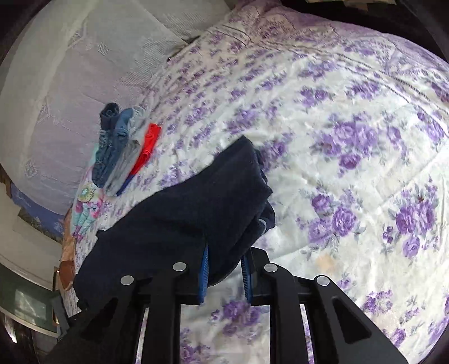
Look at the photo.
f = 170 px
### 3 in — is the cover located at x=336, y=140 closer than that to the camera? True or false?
False

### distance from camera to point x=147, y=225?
170 mm

